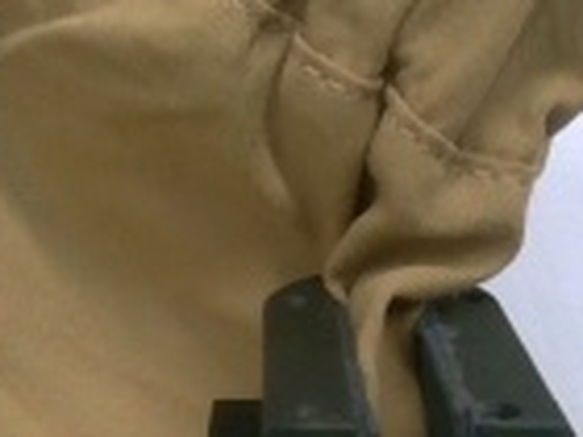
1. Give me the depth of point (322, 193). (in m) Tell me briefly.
Around 0.097 meters.
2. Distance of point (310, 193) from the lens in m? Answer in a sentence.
I'd estimate 0.098 meters.
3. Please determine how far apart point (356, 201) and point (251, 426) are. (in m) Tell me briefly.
Close to 0.028 meters.
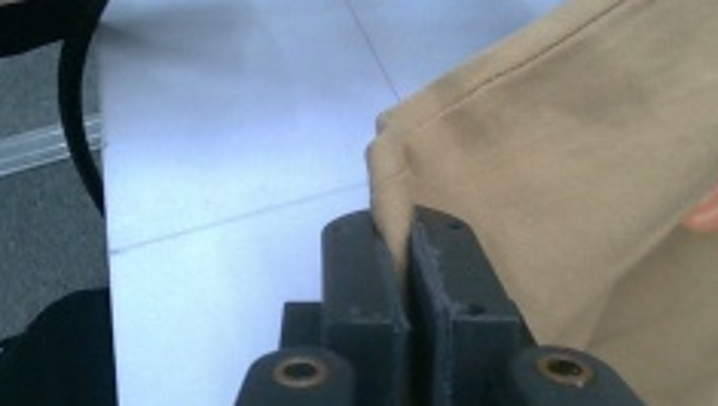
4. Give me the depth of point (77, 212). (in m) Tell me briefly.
Around 1.062 meters.
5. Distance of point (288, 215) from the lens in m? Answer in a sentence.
I'd estimate 0.211 meters.
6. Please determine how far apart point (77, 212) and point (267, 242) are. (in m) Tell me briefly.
Close to 0.959 meters.
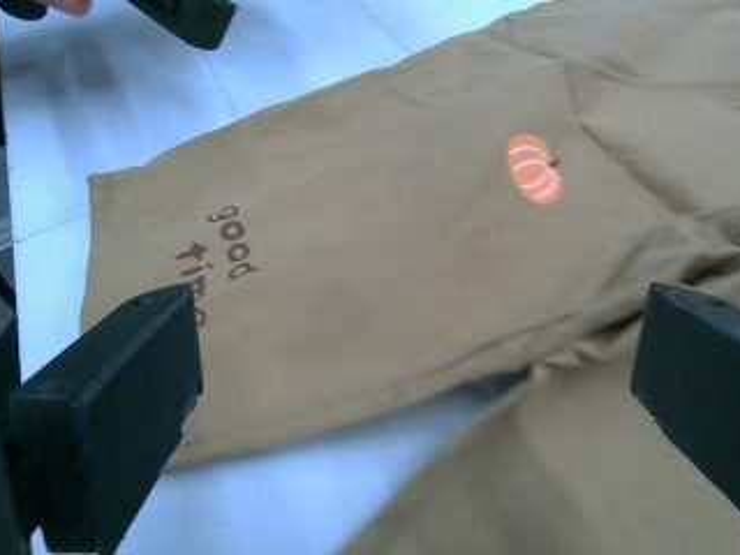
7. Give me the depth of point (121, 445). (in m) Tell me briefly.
Around 0.068 meters.
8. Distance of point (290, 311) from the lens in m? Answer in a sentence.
I'd estimate 0.176 meters.
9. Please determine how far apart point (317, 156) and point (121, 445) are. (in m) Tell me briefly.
Close to 0.169 meters.
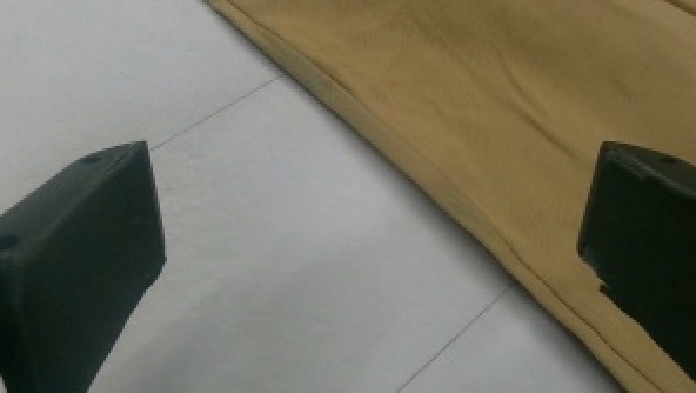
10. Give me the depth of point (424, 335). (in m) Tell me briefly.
Around 0.130 meters.
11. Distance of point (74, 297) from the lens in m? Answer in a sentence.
I'd estimate 0.069 meters.
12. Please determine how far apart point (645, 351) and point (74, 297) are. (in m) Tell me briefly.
Close to 0.136 meters.
